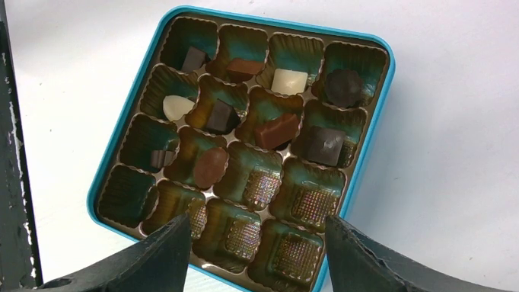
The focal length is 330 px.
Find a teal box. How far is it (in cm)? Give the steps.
Position in the image: (282, 234)
Edges: (194, 267), (284, 21)
Size in pixels = √((284 - 194)² + (267 - 21)²) = 262 px
Real size ≈ 18.1 cm
Depth = focal length × real size / size in pixels = 330 × 18.1 / 262 = 22.8 cm
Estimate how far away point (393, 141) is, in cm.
25.2
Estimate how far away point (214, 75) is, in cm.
26.0
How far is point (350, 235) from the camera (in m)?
0.11
